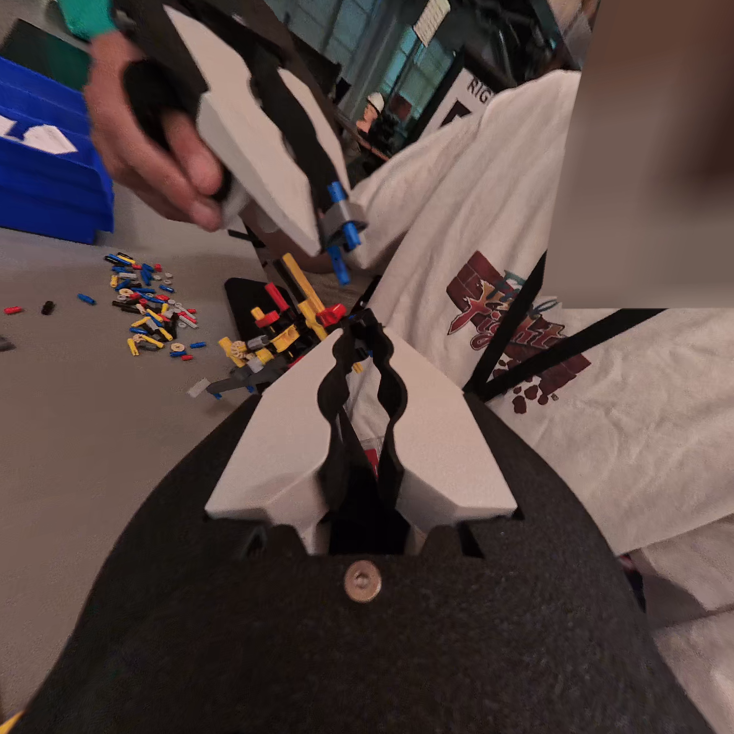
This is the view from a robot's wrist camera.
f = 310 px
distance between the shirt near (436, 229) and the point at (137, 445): 373 mm
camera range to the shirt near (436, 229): 360 mm
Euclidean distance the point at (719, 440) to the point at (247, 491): 273 mm
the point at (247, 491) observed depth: 67 mm
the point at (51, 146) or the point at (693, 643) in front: the point at (693, 643)
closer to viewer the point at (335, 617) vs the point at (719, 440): the point at (335, 617)
